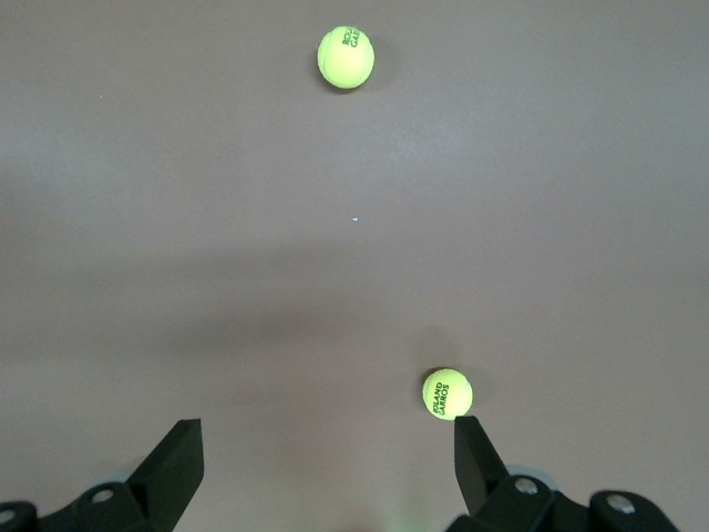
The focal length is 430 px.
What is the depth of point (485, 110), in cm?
56.2
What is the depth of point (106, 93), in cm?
54.9
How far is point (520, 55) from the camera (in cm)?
55.0
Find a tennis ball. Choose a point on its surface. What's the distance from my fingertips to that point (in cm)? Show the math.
Where the fingertips would meet: pixel (328, 423), depth ≈ 16.4 cm
Tennis ball: pixel (346, 52), depth ≈ 49.2 cm
Forward = object depth - fingertip depth = 49.2 - 16.4 = 32.8 cm
Right of the fingertips ≈ -0.2 cm
Down from the fingertips ≈ -30.8 cm
Straight-line distance = √(forward² + right² + down²) = √(32.8² + (-0.2)² + (-30.8)²) = 45.0 cm
